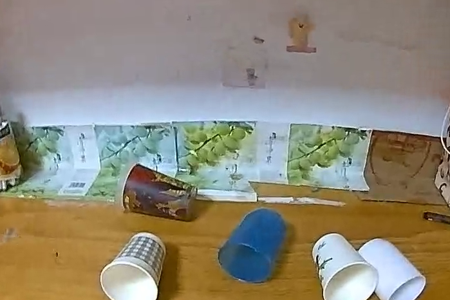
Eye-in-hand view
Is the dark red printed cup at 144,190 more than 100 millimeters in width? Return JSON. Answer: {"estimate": false}
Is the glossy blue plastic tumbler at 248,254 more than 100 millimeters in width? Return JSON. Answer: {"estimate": false}
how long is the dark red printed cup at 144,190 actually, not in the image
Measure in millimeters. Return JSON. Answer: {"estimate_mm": 117}
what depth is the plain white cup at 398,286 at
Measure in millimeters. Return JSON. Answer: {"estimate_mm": 409}
